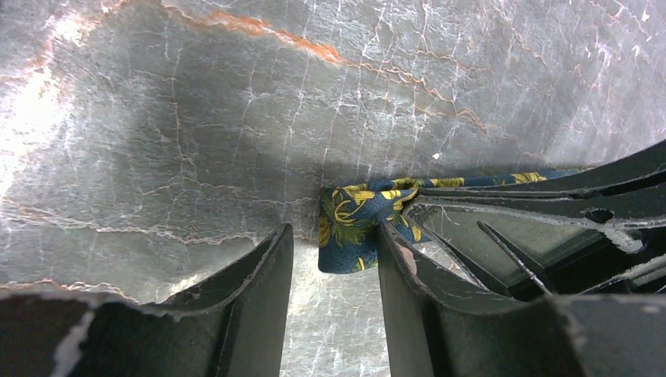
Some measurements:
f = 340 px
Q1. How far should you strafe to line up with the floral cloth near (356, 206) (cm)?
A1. right 1.0

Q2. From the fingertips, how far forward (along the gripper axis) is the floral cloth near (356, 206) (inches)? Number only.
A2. 0.4

